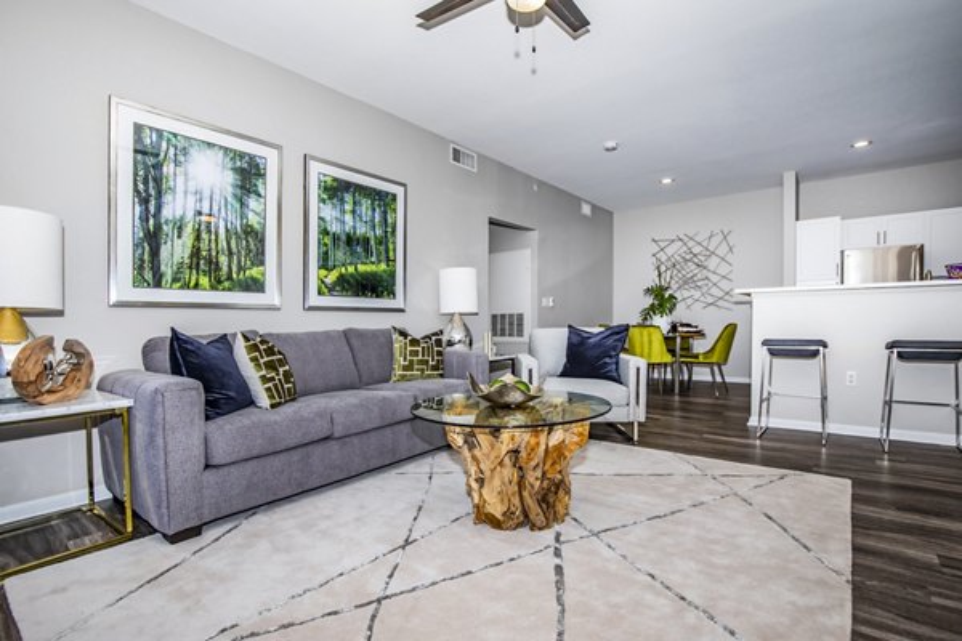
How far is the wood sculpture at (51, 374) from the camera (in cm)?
198.8
